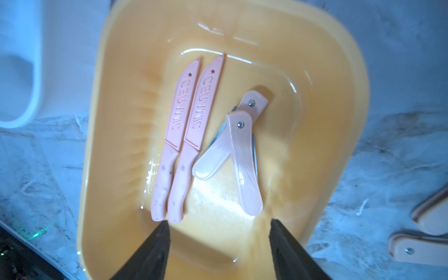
Prompt: In which lateral direction, left or right, does the yellow tub at [351, 72] sit relative to the gripper?
Response: right

Prompt: Along the gripper's forward direction, how far do the fingertips have left to the yellow tub at [351, 72], in mm?
Response: 21

Prompt: Am I supposed to move up or down in my camera frame to point at the yellow tub at [351, 72]?
Response: up

